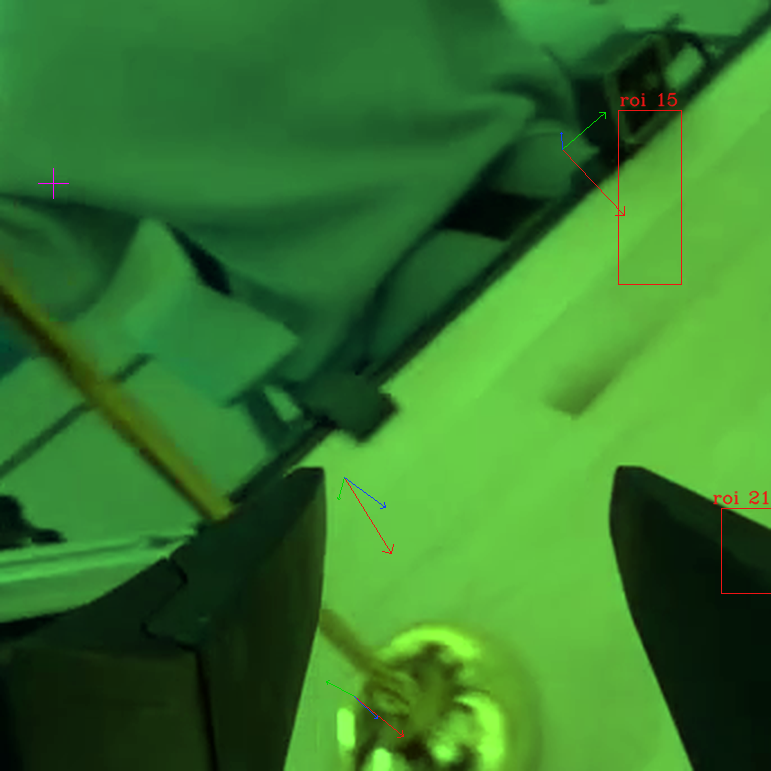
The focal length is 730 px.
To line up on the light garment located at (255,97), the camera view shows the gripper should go up.
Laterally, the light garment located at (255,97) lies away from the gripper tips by 9.1 centimeters left.
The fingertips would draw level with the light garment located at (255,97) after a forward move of 34.6 centimeters.
